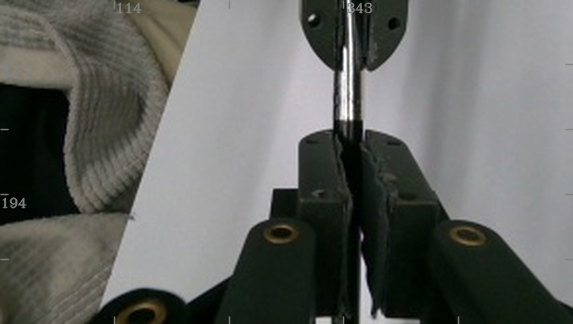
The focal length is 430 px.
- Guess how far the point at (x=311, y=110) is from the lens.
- 20.5 centimeters.
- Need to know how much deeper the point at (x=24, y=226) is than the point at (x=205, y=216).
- Looks like 7.1 centimeters.
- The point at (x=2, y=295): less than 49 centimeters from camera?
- Yes
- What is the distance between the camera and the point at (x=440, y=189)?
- The camera is 18.8 centimeters from the point at (x=440, y=189).
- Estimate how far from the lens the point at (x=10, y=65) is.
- It's 27.9 centimeters away.
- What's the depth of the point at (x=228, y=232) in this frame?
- I'd estimate 19.6 centimeters.
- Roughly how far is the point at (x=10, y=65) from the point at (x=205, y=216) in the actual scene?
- Looks like 18.5 centimeters.
